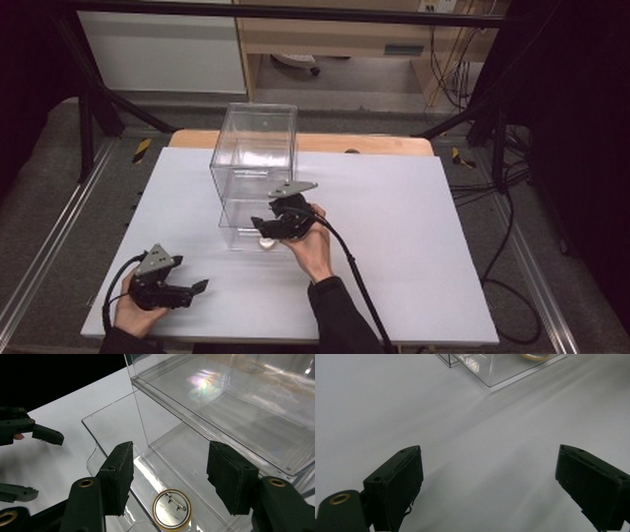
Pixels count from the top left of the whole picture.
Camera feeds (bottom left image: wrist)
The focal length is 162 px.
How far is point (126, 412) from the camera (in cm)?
17.4
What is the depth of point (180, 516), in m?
0.182
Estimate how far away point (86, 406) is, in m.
0.332
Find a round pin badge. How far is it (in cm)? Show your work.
Pixel: (171, 509)
Edge pixels: (152, 509), (190, 509)
Apparent size = 190 − 152 = 38 px
Physical size ≈ 4.4 cm
Distance = focal length × physical size ÷ apparent size = 162 × 4.4 ÷ 38 = 18.8 cm
